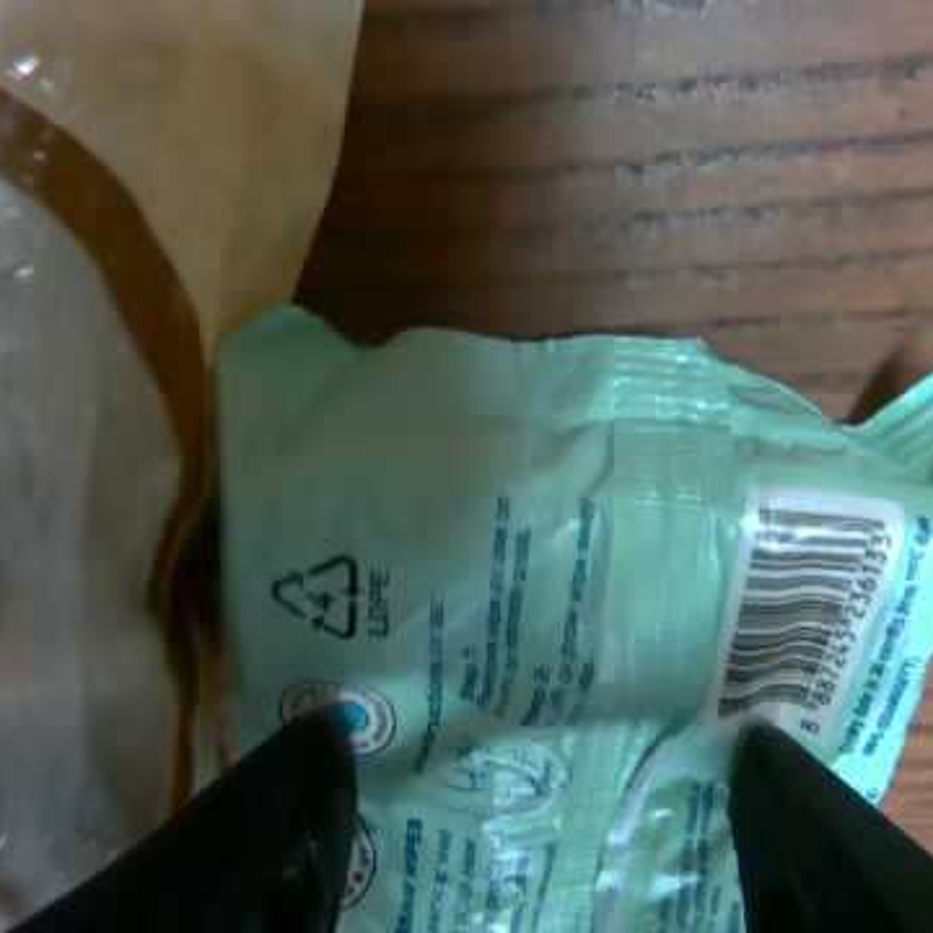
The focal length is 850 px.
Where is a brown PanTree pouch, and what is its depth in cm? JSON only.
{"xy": [16, 177], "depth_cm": 6.4}
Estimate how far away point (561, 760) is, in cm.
8.7
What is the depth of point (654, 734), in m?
0.09
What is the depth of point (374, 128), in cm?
8.3
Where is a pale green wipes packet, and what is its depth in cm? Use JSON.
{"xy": [579, 558], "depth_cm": 7.9}
